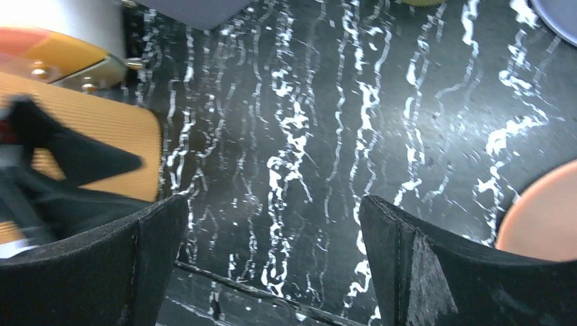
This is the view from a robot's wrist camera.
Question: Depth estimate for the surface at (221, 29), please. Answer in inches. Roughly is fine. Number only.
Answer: 19

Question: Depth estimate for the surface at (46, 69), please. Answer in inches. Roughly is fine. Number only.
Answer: 19

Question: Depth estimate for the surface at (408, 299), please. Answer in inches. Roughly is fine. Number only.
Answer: 4

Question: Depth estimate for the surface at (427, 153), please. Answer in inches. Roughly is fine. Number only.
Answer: 14

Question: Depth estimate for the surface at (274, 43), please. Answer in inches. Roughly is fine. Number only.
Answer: 18

